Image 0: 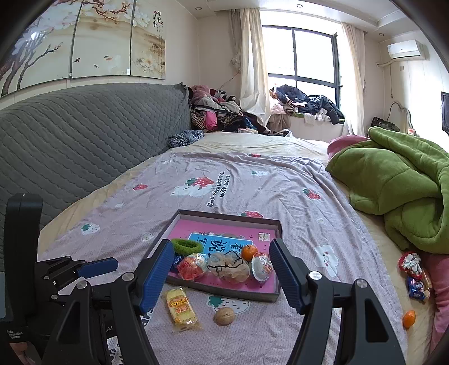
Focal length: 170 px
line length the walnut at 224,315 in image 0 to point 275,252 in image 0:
8 inches
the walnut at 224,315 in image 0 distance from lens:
9 inches
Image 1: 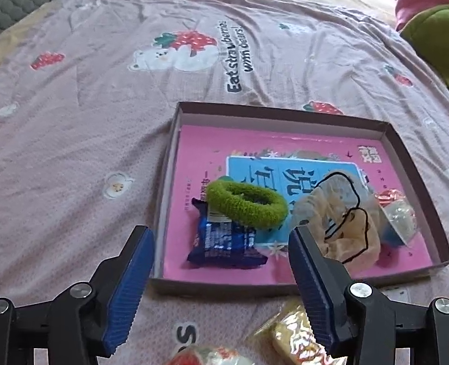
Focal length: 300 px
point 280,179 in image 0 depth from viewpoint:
28 inches
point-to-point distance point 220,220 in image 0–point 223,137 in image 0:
47 inches
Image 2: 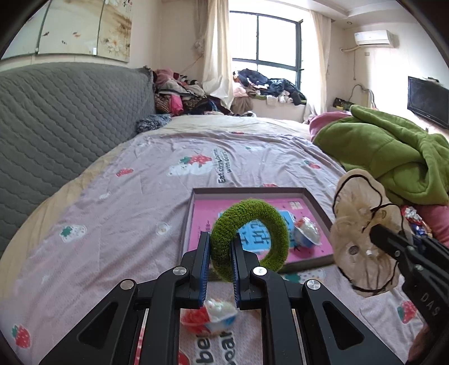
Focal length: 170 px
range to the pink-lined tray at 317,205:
15 inches
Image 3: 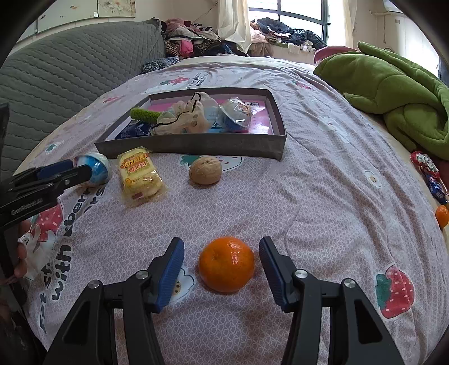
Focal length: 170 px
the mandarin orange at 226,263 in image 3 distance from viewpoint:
4 inches
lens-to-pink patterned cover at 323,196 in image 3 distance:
7 inches
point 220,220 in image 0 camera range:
19 inches
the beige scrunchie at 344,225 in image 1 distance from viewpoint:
10 inches
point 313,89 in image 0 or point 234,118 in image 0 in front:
Point 234,118 in image 0
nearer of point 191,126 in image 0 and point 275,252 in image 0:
Point 275,252 in image 0
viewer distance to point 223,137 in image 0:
60 inches
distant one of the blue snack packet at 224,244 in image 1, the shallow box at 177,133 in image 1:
The shallow box
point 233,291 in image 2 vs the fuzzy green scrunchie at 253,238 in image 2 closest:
Point 233,291 in image 2
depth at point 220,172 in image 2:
22 inches
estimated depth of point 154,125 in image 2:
46 inches
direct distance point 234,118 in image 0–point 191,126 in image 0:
21 inches
